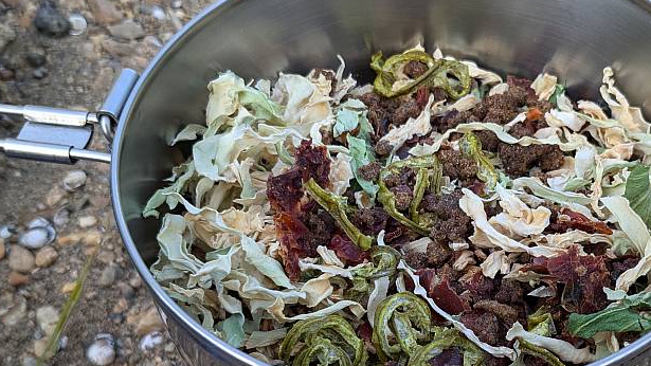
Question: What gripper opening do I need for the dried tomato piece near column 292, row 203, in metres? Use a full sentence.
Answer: The dried tomato piece near column 292, row 203 is roughly 0.017 metres across.

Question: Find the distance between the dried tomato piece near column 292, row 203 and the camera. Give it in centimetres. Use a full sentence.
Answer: In this image, the depth of the dried tomato piece near column 292, row 203 is roughly 31.1 centimetres.

